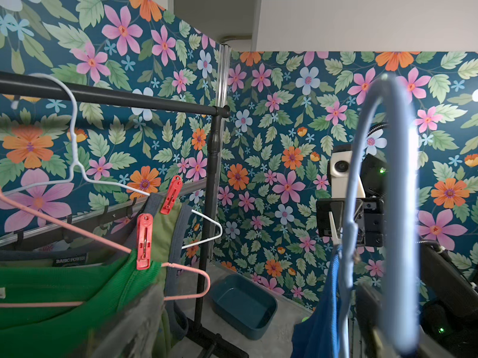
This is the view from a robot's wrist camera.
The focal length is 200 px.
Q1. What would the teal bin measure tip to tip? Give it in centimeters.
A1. 25.8 cm

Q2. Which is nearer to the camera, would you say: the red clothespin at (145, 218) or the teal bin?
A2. the red clothespin

